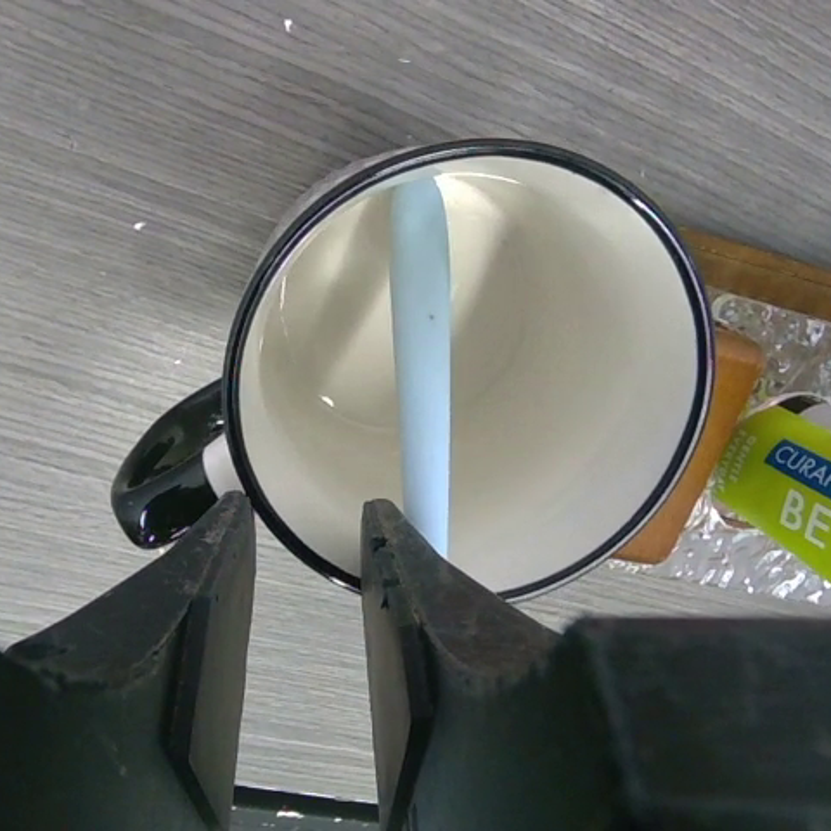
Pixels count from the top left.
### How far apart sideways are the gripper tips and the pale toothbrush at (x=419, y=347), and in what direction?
right: 2 cm

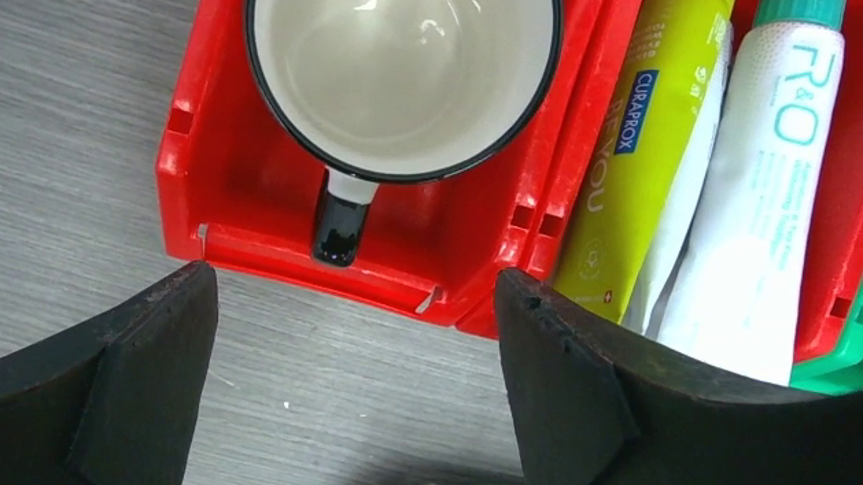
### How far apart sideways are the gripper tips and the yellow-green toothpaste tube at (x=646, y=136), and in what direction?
right: 9 cm

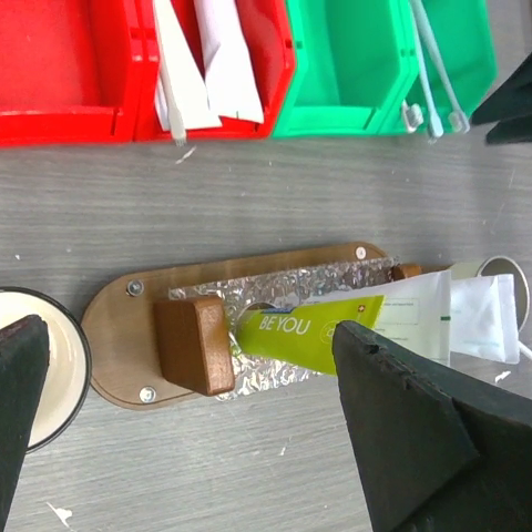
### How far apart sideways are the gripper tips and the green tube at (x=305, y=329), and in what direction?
right: 6 cm

